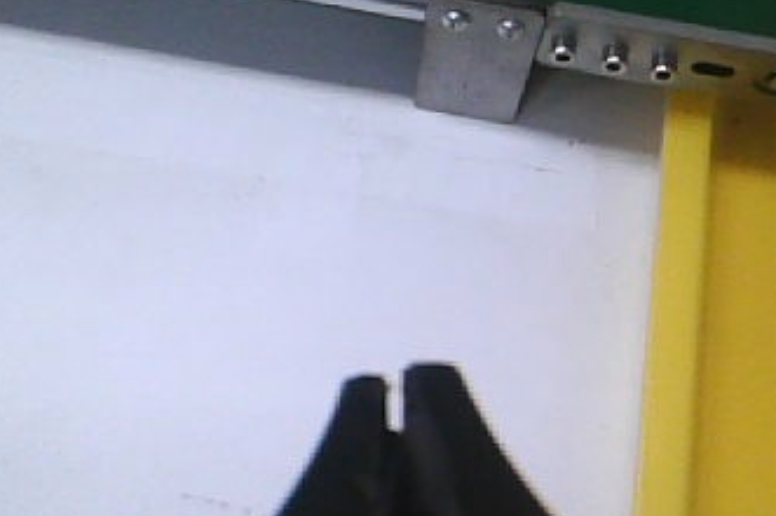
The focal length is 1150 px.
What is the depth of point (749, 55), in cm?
31.5
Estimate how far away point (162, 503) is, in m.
0.325
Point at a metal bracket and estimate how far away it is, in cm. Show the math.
Pixel: (479, 43)
Endpoints: (422, 48), (531, 66)
Span in pixels = sqrt((531 - 422)**2 + (66 - 48)**2) = 110 px
True span ~ 3.3 cm
Distance from the camera = focal length * true span / span in pixels = 1150 * 3.3 / 110 = 34.5 cm
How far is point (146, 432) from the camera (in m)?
0.333
